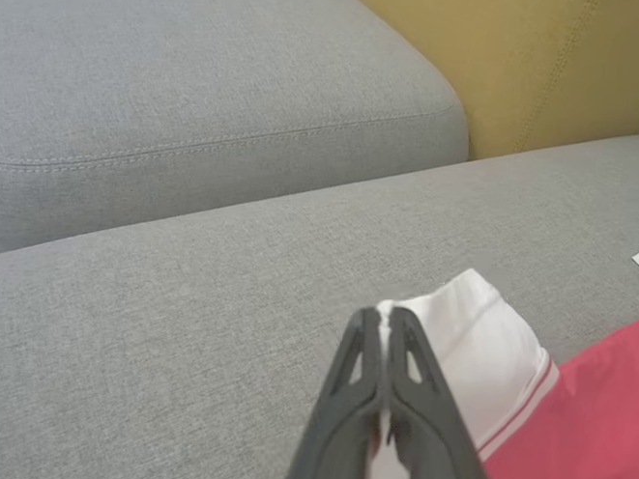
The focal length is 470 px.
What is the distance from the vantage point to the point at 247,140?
47.7 centimetres

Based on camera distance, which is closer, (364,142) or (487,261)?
(487,261)

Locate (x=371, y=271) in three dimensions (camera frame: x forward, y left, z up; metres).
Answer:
(0.298, -0.033, -0.021)

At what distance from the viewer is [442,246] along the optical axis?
325 mm

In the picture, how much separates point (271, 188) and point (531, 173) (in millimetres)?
256

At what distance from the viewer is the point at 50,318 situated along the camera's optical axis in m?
0.26

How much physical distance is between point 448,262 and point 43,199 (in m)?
0.33

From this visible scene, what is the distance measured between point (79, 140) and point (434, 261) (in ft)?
1.03

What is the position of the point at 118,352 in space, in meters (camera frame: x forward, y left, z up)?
(0.243, 0.099, -0.057)

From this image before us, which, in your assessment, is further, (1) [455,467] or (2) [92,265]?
(2) [92,265]

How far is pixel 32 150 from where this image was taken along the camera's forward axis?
416 mm

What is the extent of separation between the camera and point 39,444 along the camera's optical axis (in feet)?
0.68

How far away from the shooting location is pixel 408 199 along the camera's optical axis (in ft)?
1.23

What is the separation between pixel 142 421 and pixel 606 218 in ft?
1.22

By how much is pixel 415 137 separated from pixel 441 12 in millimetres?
235

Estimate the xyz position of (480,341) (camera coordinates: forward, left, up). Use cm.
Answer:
(16.1, -5.8, -3.6)

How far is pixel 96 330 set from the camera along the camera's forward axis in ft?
0.83

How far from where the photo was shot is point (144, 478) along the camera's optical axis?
0.20 meters

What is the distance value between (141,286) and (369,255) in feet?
0.45

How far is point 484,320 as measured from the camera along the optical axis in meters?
0.16

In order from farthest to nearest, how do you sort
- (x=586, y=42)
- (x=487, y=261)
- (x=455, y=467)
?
(x=586, y=42)
(x=487, y=261)
(x=455, y=467)

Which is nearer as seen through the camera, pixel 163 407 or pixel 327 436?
pixel 327 436

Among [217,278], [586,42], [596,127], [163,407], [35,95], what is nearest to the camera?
[163,407]
